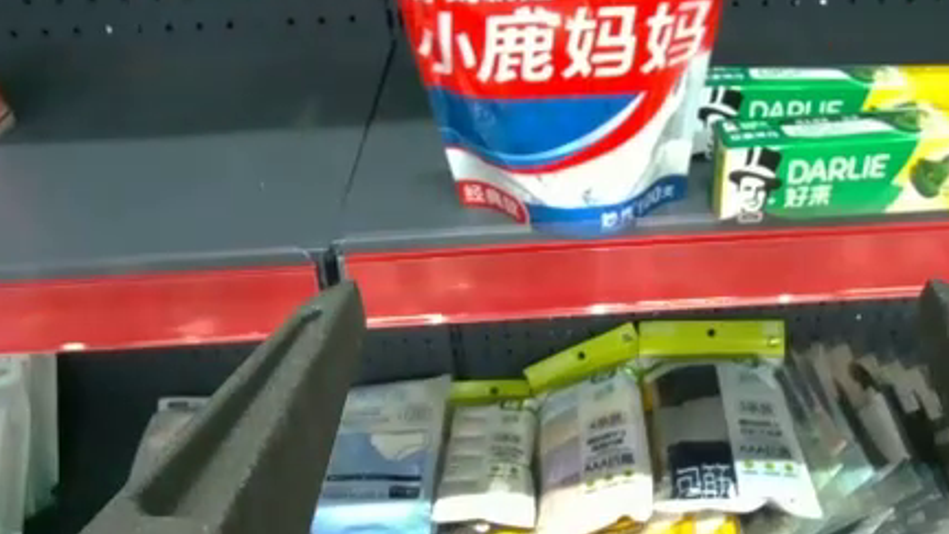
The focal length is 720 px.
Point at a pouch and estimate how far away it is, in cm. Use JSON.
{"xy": [554, 69], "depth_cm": 31.9}
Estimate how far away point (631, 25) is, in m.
0.31
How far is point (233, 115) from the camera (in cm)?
50.9
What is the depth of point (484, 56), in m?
0.31
